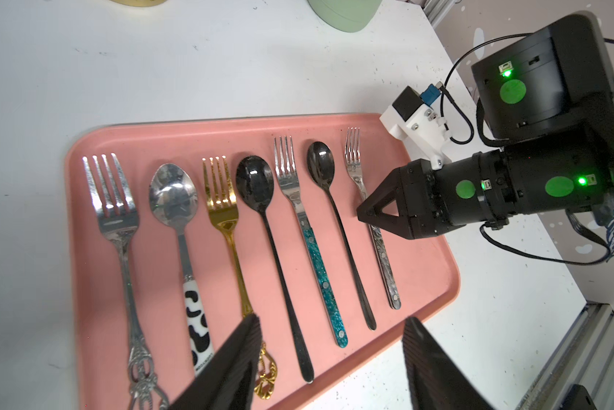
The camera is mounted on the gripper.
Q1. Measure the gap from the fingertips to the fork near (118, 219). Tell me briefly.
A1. Around 8.5 inches to the fork near (118, 219).

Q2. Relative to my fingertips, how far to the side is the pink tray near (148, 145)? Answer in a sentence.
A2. It comes to 7.2 inches to the left.

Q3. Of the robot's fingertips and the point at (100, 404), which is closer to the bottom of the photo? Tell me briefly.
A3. The point at (100, 404) is nearer the bottom of the photo than the robot's fingertips.

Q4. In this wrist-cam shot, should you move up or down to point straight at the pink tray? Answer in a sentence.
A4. Move up in the image.

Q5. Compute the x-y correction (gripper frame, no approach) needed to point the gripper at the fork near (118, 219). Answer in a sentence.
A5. In the tool frame, pointing the fingers straight at the fork near (118, 219) calls for a shift of 7.2 inches to the left and 1.2 inches down.

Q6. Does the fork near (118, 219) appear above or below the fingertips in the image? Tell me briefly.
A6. In the image, the fork near (118, 219) is above the fingertips.

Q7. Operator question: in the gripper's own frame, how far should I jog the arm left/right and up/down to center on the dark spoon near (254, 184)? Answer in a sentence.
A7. Move 3.2 inches to the left and 1.0 inches down.

